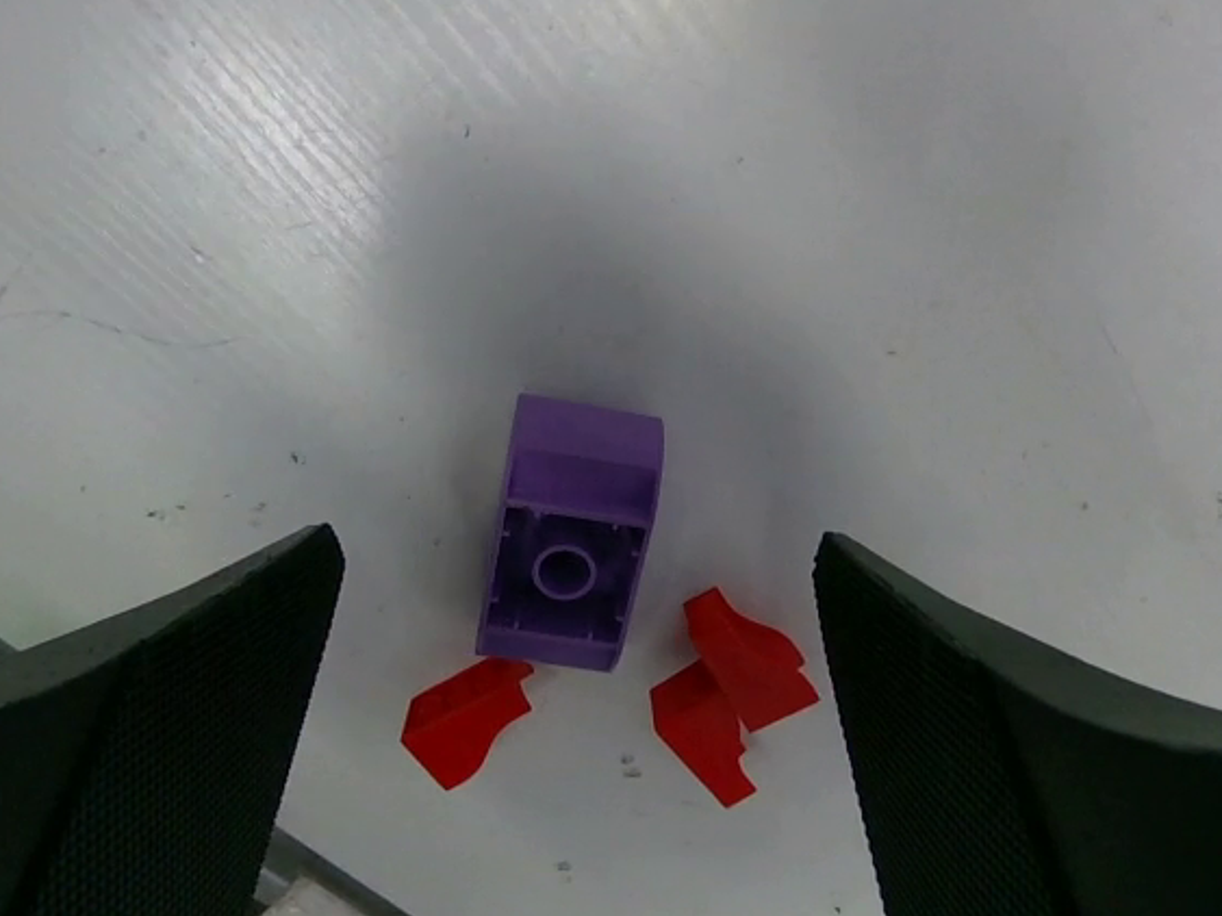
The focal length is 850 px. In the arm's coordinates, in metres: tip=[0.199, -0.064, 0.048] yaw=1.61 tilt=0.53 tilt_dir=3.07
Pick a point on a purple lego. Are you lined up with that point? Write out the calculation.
Purple lego: pixel (582, 469)
Going straight down, the gripper lands at: (570, 498)
Error right in the picture ≈ 0.002 m
Error up in the picture ≈ 0.004 m
Picture right, in the arm's axes = (cos(yaw), sin(yaw)) = (cos(1.61), sin(1.61)) = (-0.039, 0.999)
Picture up, in the arm's axes = (-sin(yaw), cos(yaw)) = (-0.999, -0.039)
Move = error right × picture right + error up × picture up = 0.002 × (-0.039, 0.999) + 0.004 × (-0.999, -0.039) = (-0.004, 0.002) m
Goal = tip + move = (0.199, -0.064) + (-0.004, 0.002) = (0.195, -0.062) m
Length of the move = √((-0.004)² + 0.002²) = 0.004 m
Lined up (within 0.02 m)? 0.004 < 0.02, so yes
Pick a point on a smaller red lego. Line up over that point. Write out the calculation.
Smaller red lego: pixel (693, 719)
Going straight down, the gripper lands at: (570, 498)
Error right in the picture ≈ 0.029 m
Error up in the picture ≈ -0.063 m
Picture right, in the arm's axes = (cos(yaw), sin(yaw)) = (cos(1.61), sin(1.61)) = (-0.039, 0.999)
Picture up, in the arm's axes = (-sin(yaw), cos(yaw)) = (-0.999, -0.039)
Move = error right × picture right + error up × picture up = 0.029 × (-0.039, 0.999) + (-0.063) × (-0.999, -0.039) = (0.062, 0.031) m
Goal = tip + move = (0.199, -0.064) + (0.062, 0.031) = (0.261, -0.033) m
Length of the move = √(0.062² + 0.031²) = 0.069 m
Lined up before moving (within 0.02 m)? 0.069 ≥ 0.02, so no
